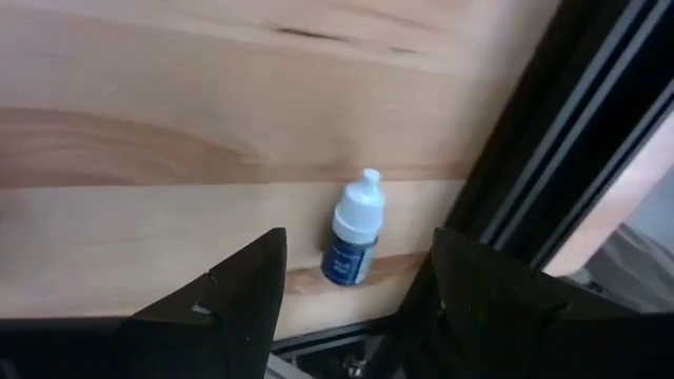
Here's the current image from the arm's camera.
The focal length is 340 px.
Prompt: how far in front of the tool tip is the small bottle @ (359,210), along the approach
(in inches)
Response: 0.6

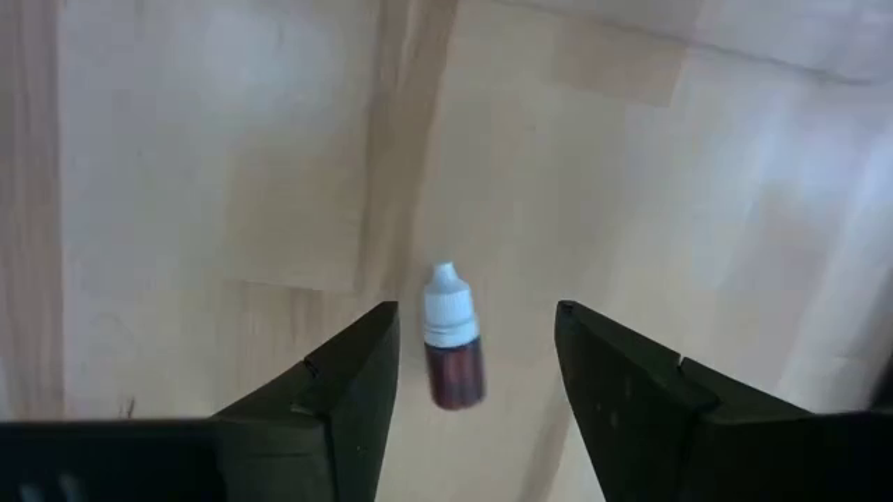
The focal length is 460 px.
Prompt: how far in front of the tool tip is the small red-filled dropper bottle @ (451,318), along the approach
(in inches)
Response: 1.1

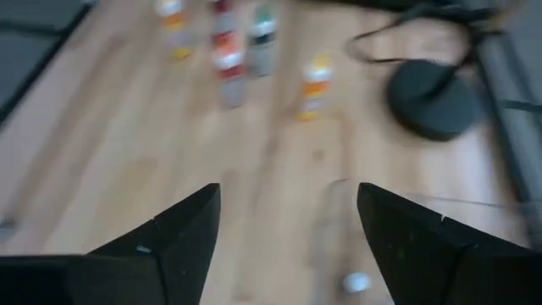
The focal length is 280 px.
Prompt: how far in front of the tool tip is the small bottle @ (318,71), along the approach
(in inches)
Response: 10.2

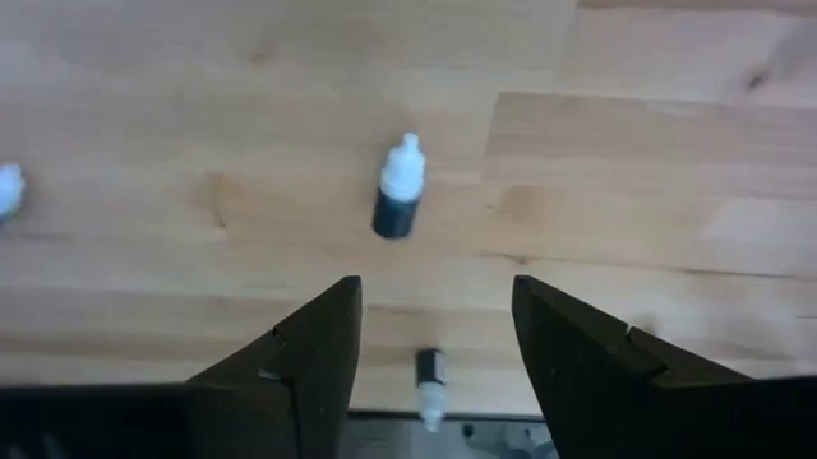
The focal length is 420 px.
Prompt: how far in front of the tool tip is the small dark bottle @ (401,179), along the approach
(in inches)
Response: 2.6

